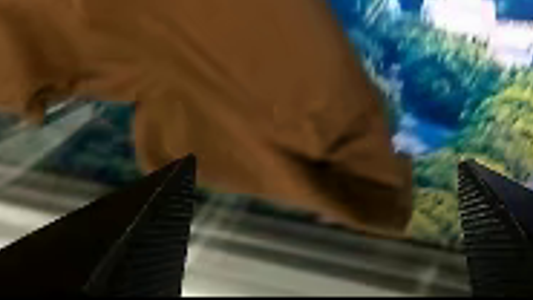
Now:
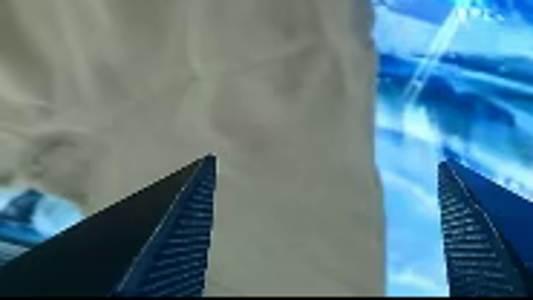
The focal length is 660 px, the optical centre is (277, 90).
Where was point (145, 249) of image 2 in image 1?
on the gripper
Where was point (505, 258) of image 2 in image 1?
on the gripper
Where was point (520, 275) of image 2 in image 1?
on the gripper
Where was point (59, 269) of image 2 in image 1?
on the gripper
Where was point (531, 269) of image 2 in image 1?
on the gripper
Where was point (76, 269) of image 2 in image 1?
on the gripper
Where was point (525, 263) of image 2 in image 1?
on the gripper
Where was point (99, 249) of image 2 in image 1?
on the gripper
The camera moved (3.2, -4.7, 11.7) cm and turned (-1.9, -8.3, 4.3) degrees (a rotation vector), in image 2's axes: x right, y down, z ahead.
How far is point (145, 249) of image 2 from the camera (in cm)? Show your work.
In image 1: it moves with the camera, so can't triangulate
Depth by eye: about 13.0 cm
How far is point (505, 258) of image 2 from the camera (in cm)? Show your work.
In image 1: it moves with the camera, so can't triangulate
Depth by eye: about 13.8 cm
